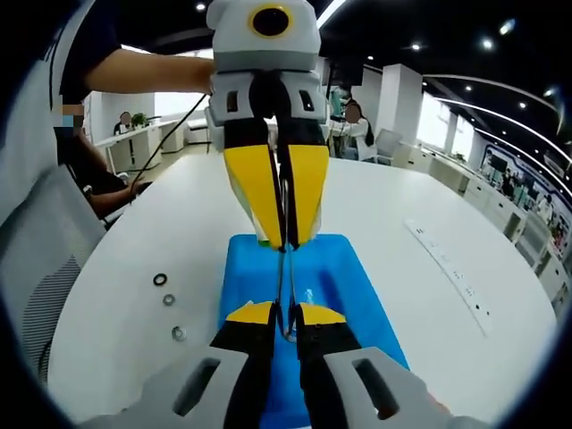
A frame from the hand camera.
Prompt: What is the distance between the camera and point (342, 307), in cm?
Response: The depth is 17.2 cm.

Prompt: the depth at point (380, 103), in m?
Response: Looks like 3.254 m.

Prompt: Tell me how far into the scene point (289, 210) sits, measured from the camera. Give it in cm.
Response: Somewhere near 8.4 cm.

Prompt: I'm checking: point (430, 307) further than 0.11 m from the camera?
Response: yep

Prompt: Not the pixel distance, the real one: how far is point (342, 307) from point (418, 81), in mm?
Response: It comes to 4645 mm.

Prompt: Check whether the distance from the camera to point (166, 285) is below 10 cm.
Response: nope

